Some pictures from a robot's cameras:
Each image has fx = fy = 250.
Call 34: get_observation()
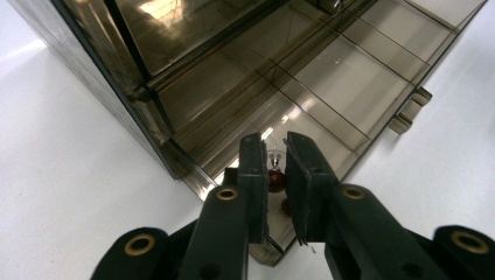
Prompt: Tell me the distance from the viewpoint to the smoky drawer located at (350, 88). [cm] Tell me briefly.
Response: Roughly 16.4cm.

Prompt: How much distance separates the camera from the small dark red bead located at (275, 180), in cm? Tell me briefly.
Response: Close to 9.3cm.

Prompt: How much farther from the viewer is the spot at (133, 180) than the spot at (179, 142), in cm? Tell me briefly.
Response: Around 2.1cm, I think.

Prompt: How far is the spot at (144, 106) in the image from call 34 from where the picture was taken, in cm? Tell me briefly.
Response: 7.5cm, roughly.

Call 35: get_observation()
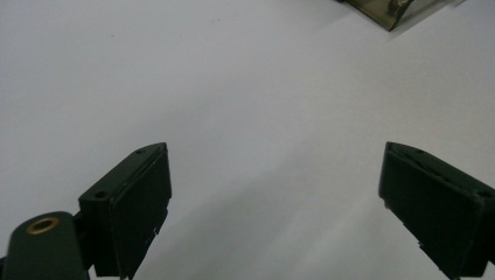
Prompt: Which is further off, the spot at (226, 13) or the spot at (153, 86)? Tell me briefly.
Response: The spot at (226, 13) sits farther back.

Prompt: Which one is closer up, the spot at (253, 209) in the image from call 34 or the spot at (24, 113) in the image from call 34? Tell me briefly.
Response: The spot at (253, 209) in the image from call 34 is nearer.

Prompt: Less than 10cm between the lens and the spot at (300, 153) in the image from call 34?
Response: yep

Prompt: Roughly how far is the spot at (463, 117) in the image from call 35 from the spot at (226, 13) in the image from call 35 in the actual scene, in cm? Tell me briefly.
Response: About 21.1cm apart.

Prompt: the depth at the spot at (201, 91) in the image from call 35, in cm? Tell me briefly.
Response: Depth: 18.1cm.

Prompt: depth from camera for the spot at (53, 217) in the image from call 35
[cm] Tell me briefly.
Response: Maybe 6.2cm.

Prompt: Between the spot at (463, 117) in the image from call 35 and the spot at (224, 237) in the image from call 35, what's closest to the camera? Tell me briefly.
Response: Going with the spot at (224, 237) in the image from call 35.

